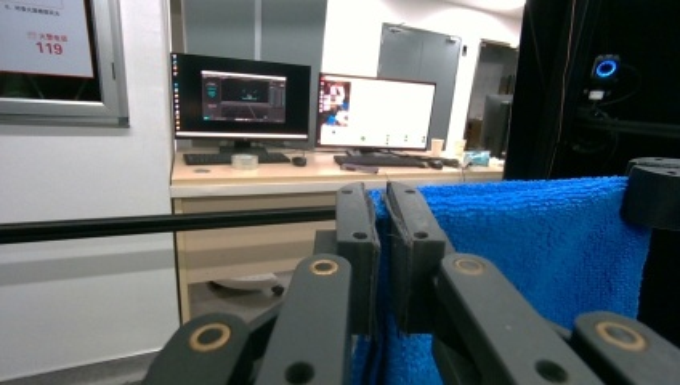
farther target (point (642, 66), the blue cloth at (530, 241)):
point (642, 66)
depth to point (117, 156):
1.066 metres
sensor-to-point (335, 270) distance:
0.065 metres
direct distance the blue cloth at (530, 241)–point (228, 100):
1.563 metres
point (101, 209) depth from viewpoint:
1.087 metres
